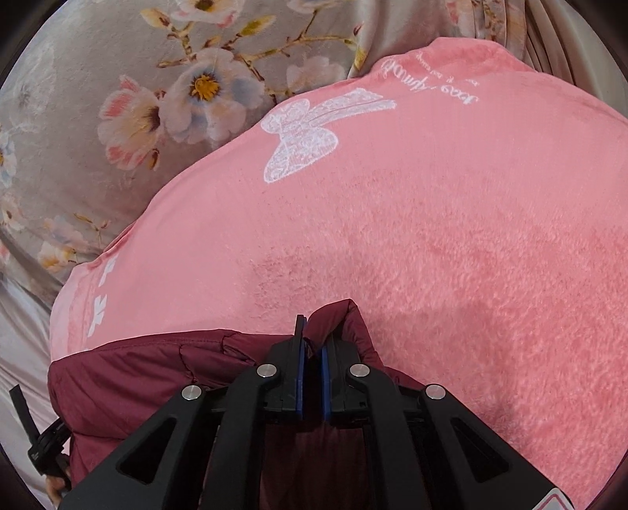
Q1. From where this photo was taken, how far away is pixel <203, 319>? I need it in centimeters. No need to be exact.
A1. Maybe 20 cm.

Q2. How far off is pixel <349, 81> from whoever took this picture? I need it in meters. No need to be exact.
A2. Roughly 0.40 m.

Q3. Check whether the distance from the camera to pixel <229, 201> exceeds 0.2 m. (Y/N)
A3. Y

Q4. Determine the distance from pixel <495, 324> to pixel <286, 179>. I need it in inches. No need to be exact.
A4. That's roughly 10 in.

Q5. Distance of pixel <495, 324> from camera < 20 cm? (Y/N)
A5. Y

